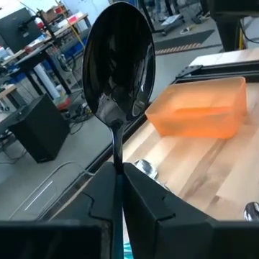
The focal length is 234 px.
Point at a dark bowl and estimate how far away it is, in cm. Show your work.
Position in the image: (118, 60)
Edge pixels: (82, 64), (155, 64)
Size in the image = 155 − 82 = 73 px
Real size ≈ 3.5 cm
Distance from the camera = focal length × real size ÷ size in the image = 234 × 3.5 ÷ 73 = 11.2 cm
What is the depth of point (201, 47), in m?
2.970
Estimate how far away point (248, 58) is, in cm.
63.0
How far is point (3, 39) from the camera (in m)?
2.841
